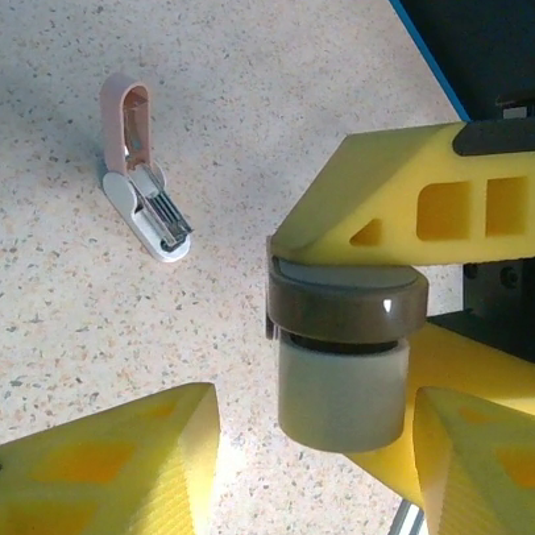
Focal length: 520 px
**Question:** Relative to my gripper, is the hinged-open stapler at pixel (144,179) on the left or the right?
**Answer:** left

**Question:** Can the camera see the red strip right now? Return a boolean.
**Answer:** false

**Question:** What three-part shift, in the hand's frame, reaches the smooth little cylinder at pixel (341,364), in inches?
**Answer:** right: 0.2; up: 0.6; back: 0.2

